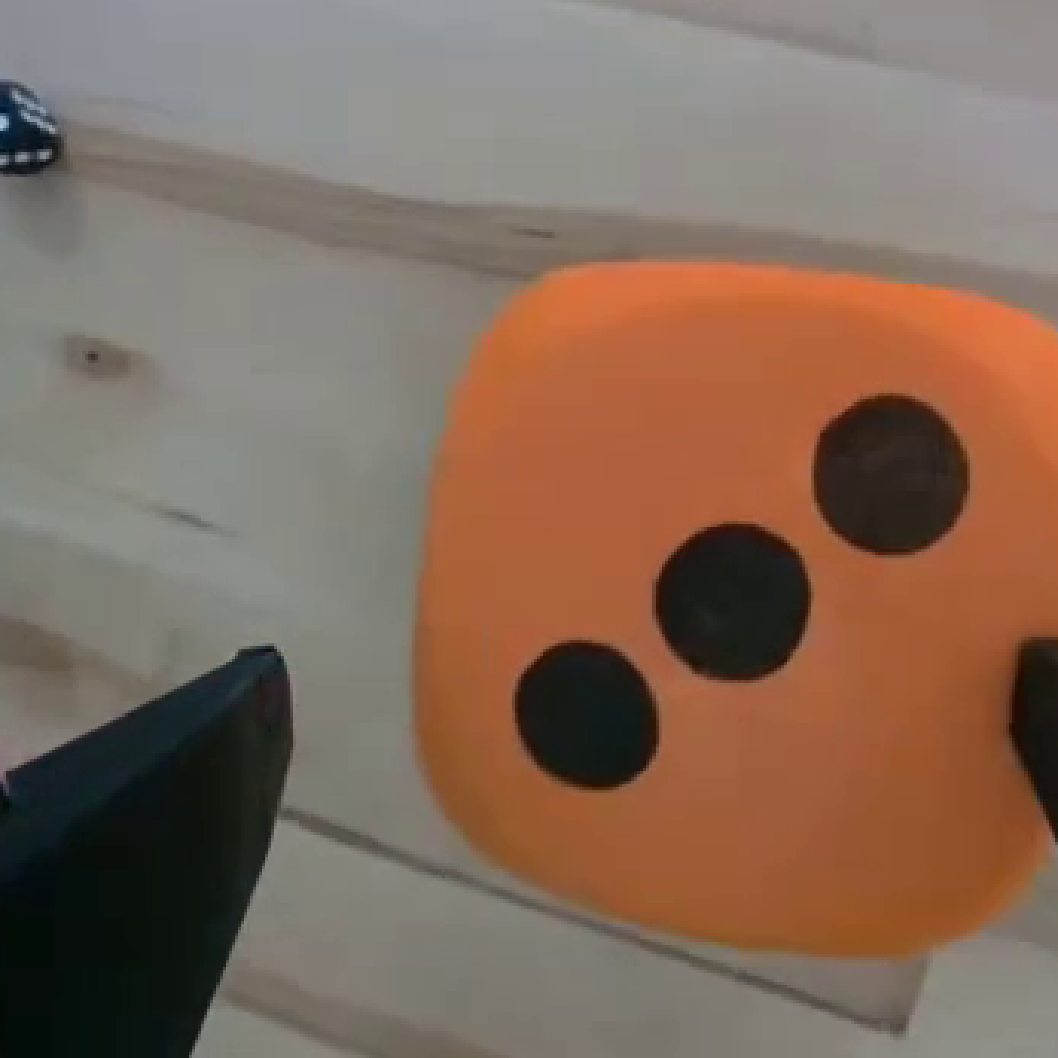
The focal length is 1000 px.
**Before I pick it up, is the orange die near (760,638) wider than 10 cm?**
no

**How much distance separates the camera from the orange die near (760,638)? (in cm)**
11.3

